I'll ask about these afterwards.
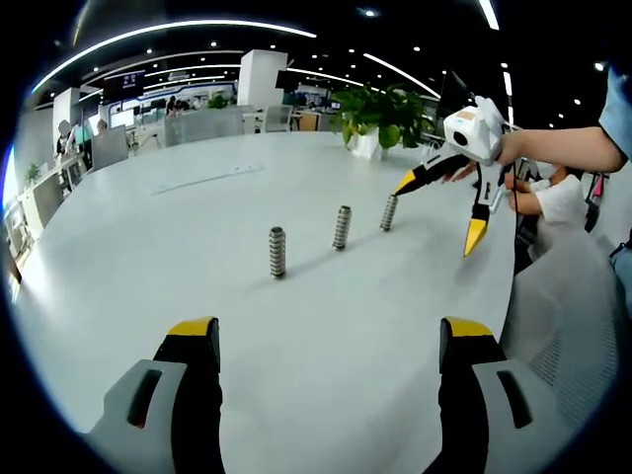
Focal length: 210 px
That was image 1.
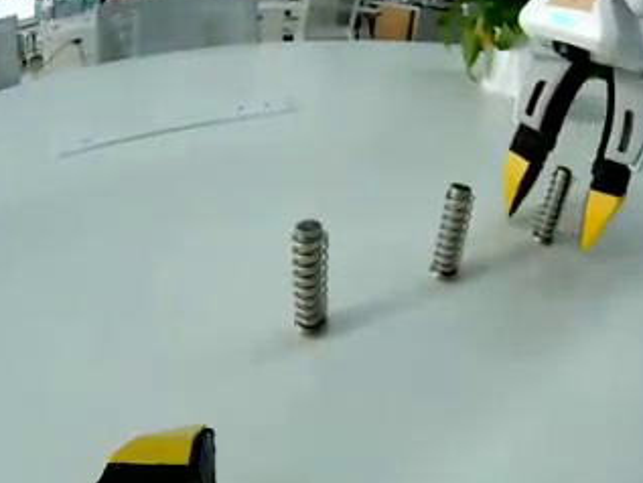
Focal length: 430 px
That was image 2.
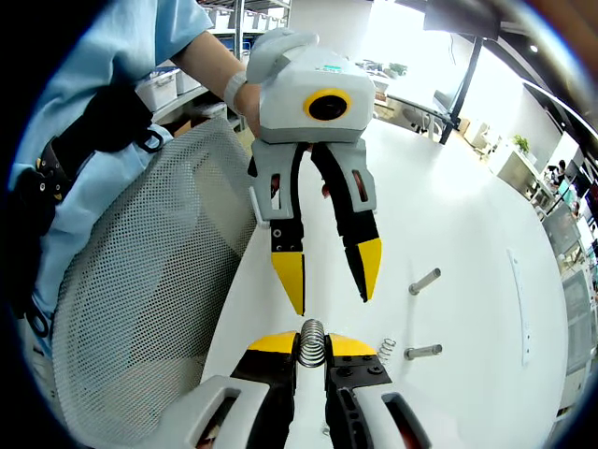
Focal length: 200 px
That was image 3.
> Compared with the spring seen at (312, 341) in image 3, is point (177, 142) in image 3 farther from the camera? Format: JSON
{"result": true}
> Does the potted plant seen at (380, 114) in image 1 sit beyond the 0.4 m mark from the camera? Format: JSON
{"result": true}
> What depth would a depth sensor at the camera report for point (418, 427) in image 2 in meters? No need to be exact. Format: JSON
{"result_m": 0.16}
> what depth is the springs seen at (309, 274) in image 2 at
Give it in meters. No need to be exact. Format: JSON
{"result_m": 0.19}
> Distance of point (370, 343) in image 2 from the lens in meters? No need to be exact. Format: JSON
{"result_m": 0.20}
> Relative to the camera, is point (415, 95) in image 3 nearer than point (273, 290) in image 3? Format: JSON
{"result": false}
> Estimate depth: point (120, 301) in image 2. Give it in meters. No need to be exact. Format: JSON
{"result_m": 0.23}
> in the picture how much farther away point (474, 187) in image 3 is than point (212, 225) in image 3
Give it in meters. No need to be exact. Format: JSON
{"result_m": 0.18}
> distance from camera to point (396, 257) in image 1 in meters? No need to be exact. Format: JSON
{"result_m": 0.26}
